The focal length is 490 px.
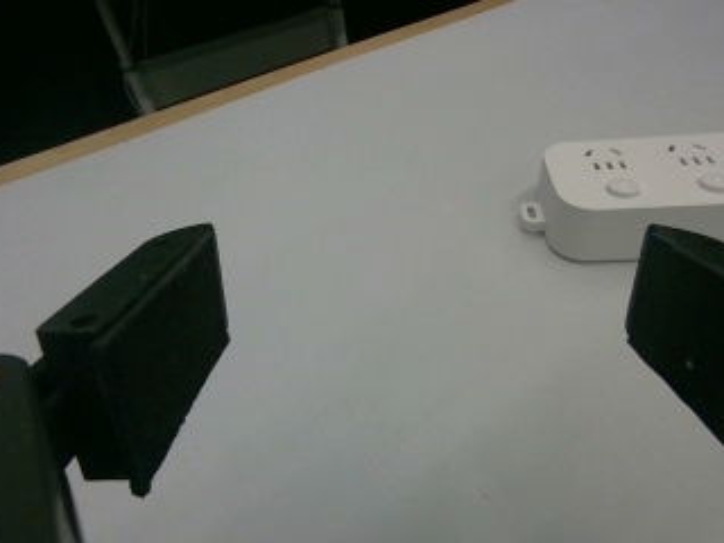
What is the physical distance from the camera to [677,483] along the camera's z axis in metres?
0.156

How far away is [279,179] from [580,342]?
23.6 centimetres

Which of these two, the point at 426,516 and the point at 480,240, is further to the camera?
the point at 480,240

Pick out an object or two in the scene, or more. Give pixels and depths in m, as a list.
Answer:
- strip (704, 188): 0.221 m

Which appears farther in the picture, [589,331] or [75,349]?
[589,331]

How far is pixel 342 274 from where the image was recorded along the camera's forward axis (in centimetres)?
26.5

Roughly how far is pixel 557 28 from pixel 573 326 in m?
0.459

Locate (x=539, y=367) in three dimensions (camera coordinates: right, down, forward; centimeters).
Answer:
(7.4, 4.0, 20.0)

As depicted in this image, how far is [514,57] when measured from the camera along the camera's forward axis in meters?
0.481

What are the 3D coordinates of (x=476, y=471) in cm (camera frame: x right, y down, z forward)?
(4.1, 7.1, 17.1)

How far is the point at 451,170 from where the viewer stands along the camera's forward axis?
1.086ft

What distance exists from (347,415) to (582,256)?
0.139 m

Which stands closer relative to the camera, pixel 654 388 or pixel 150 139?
pixel 654 388

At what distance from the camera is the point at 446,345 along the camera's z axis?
0.712 feet

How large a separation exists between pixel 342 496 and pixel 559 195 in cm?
16.7

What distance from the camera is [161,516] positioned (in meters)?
0.178

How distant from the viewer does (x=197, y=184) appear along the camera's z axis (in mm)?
369

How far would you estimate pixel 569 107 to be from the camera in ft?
1.242
